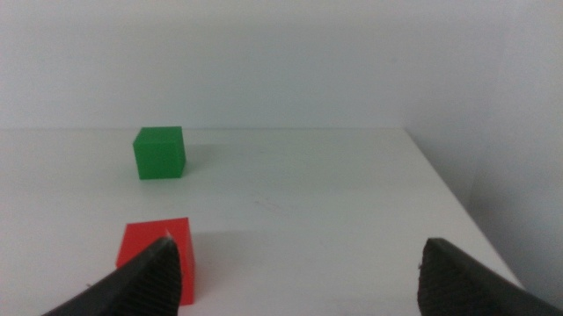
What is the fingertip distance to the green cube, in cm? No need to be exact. 41 cm.
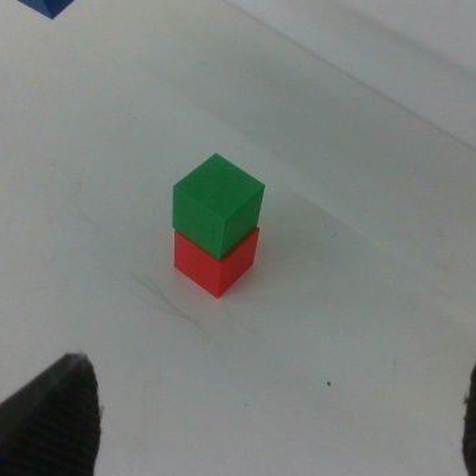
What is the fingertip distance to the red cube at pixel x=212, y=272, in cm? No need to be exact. 39 cm.
